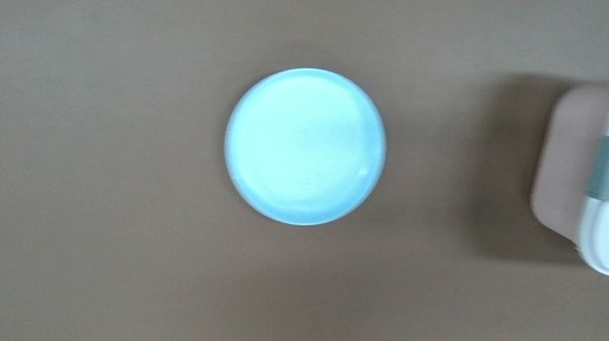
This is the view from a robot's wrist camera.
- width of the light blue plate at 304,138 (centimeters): 19.1
